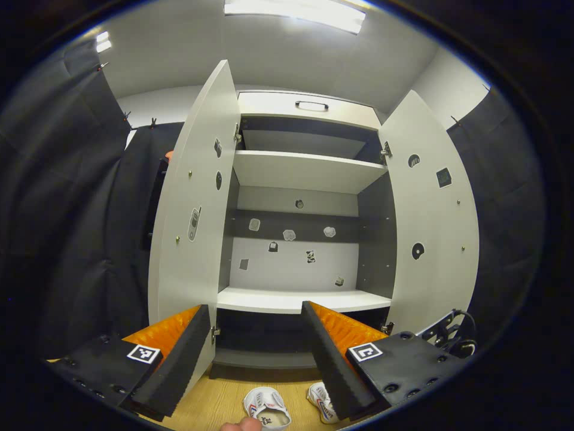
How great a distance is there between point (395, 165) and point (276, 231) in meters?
0.478

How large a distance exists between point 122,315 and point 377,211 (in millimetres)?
1254

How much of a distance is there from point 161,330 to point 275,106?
663 millimetres

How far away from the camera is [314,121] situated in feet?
1.801

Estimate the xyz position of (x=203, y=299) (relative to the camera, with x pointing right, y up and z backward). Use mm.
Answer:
(-138, -165, -277)

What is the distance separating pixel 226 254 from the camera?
0.566m

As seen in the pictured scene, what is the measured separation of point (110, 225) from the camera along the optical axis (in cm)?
61.9

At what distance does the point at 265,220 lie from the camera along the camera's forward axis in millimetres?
691

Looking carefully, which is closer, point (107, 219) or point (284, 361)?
point (284, 361)

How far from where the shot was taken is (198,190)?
252 millimetres

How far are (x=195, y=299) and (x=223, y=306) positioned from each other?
0.148m

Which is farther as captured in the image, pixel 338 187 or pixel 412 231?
pixel 338 187

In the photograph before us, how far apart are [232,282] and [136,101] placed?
9.125ft

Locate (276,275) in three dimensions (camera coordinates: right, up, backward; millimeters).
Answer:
(-32, -246, -659)

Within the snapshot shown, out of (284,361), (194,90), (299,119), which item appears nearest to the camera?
(284,361)

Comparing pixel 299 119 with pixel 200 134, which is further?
pixel 299 119

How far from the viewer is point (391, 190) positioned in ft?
1.685

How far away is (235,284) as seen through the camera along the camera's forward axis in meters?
0.632

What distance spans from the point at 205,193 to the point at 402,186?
0.484 meters

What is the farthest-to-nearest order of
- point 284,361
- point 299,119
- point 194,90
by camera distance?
point 194,90 > point 299,119 > point 284,361

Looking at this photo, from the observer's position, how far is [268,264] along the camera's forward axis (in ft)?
2.176

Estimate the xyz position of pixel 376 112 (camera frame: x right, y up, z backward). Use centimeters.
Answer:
(36.9, 44.8, -58.4)

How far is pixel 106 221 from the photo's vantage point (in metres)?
0.603
